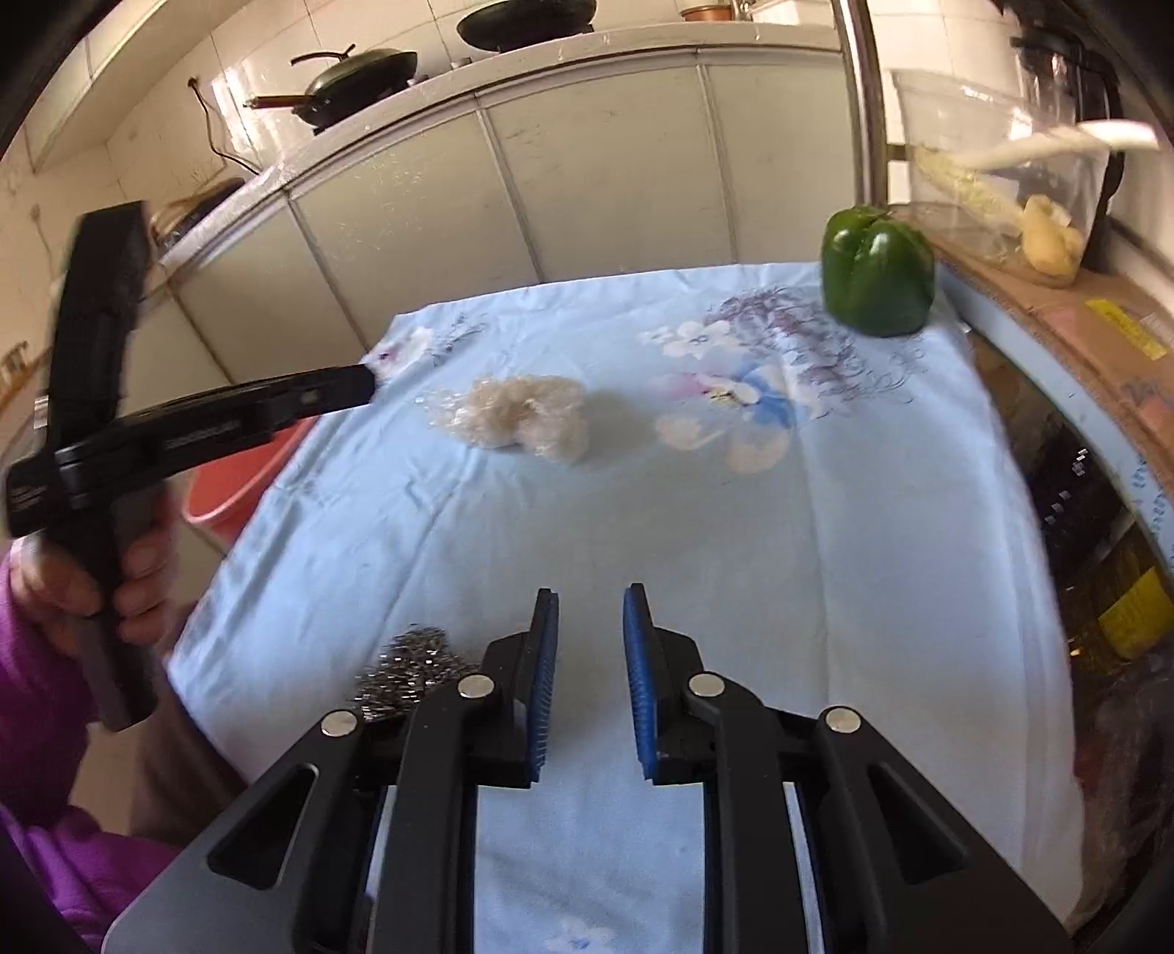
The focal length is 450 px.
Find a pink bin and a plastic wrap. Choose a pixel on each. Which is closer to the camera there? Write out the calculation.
Pink bin: pixel (213, 485), depth ≈ 39.5 cm
Plastic wrap: pixel (532, 412), depth ≈ 23.6 cm
Depths: 23.6 < 39.5
Closer: plastic wrap
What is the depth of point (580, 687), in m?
0.164
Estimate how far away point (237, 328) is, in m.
0.732
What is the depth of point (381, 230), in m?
0.678
